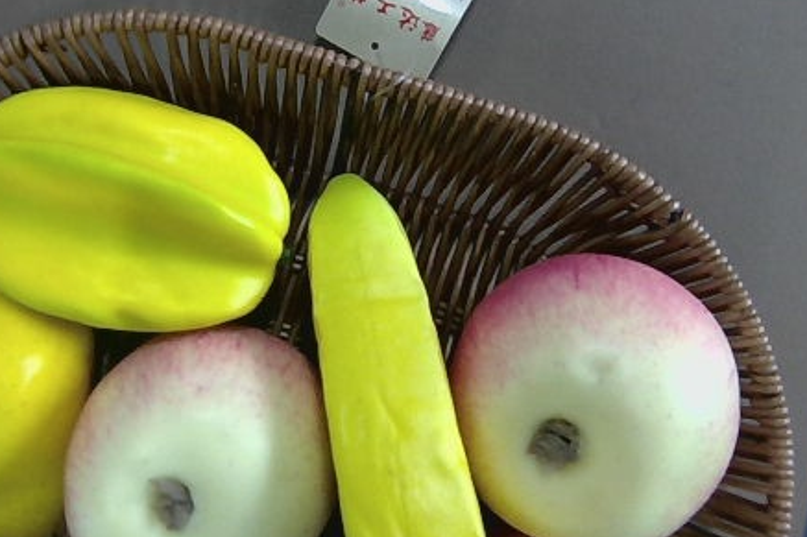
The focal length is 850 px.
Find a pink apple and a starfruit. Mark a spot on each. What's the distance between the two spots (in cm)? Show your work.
Pink apple: pixel (599, 384), depth: about 21.4 cm
Starfruit: pixel (113, 209), depth: about 23.3 cm
Difference in the image plane: about 13.4 cm
Depth difference = 23.3 - 21.4 = 1.9 cm
Total distance = sqrt(difference in the image plane^2 + depth difference^2) = sqrt(13.4^2 + 1.9^2) = 13.5 cm
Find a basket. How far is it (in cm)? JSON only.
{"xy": [495, 190], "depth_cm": 27.8}
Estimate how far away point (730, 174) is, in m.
0.299
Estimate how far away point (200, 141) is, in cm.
25.1
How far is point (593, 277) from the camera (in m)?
0.233
